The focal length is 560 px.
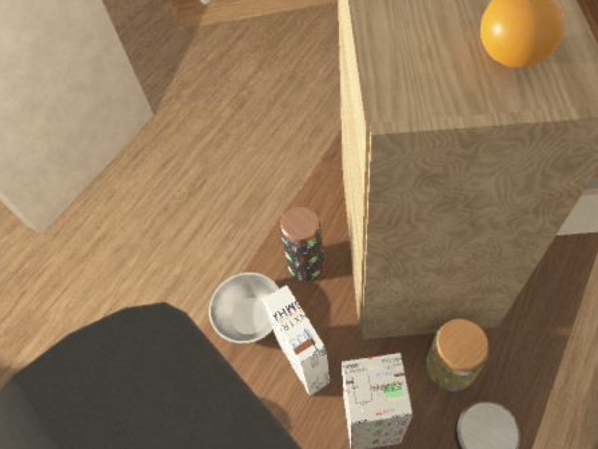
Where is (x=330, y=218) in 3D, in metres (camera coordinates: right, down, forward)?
(0.056, -0.011, 0.991)

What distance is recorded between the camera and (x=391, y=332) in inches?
33.85

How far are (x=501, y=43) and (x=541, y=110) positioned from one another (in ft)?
0.21

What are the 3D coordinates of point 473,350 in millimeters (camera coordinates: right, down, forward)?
(233, 168, 746)

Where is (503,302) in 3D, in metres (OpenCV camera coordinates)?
(0.289, 0.110, 0.781)

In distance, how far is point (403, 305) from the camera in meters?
0.77

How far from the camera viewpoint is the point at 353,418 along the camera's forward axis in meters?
0.64

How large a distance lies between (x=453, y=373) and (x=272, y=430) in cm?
57.2

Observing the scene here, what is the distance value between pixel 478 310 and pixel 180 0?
2162 millimetres

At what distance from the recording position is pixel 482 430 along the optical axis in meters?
0.77

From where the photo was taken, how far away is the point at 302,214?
828mm

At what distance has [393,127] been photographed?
444mm

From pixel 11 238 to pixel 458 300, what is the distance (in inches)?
65.37

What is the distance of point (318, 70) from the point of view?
222.7 centimetres

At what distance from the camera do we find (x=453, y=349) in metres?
0.75

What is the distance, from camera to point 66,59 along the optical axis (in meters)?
1.70
